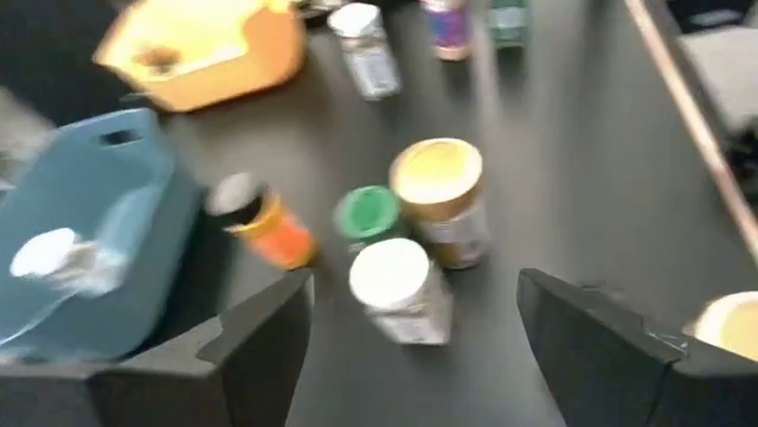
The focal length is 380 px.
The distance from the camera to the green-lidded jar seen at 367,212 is 27.6 cm.
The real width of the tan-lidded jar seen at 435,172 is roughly 5.8 cm.
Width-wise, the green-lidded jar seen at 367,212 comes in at 4.7 cm.
